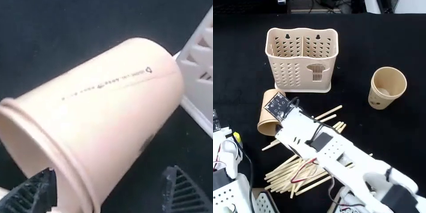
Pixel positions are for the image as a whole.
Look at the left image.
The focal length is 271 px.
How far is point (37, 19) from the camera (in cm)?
19.8
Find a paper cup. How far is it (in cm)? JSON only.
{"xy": [92, 120], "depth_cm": 12.2}
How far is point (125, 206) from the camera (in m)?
0.168
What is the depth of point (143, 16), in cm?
20.9
